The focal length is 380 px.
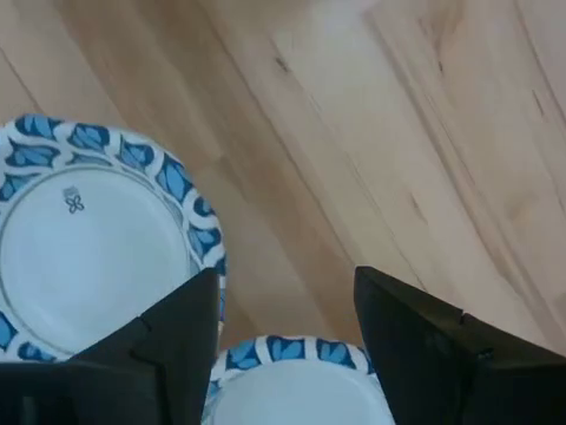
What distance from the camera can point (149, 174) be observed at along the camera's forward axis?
21.0 centimetres

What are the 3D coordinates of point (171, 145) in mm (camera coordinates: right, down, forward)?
(-71, -43, 239)

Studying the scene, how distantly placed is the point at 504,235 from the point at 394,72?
0.123m

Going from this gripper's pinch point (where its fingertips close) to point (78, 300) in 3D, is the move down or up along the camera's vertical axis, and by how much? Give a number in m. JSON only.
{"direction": "down", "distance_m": 0.042}

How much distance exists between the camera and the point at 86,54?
0.749 ft

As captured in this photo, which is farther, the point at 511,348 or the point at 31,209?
the point at 31,209

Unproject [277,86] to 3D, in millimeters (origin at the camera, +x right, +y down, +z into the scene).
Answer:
(-4, -76, 234)

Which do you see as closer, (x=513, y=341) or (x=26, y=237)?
(x=513, y=341)

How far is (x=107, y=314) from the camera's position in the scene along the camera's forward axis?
25.4 cm

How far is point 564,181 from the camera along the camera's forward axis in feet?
0.806

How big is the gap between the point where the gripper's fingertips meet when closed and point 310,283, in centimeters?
15.1

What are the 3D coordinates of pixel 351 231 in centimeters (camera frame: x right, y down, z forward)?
(4.4, 1.3, 25.1)

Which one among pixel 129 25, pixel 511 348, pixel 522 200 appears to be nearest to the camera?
pixel 511 348

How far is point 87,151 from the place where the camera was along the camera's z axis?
0.214 meters

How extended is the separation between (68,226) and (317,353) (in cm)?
18.0

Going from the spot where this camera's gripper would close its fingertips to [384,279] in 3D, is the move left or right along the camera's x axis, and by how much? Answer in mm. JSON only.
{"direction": "right", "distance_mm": 24}

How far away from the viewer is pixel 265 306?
0.259 meters

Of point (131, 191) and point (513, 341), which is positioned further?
point (131, 191)

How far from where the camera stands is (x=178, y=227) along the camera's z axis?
0.242 m

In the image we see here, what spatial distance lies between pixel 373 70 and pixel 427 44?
1.32 inches

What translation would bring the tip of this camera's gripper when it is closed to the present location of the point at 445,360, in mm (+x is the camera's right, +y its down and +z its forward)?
(26, 6, -43)

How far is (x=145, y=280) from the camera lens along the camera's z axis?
252mm

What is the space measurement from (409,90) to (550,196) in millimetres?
109

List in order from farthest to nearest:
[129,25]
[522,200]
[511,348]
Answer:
[522,200], [129,25], [511,348]

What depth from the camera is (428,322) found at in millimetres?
72

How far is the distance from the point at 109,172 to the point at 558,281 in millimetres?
295

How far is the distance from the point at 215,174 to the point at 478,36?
174 mm
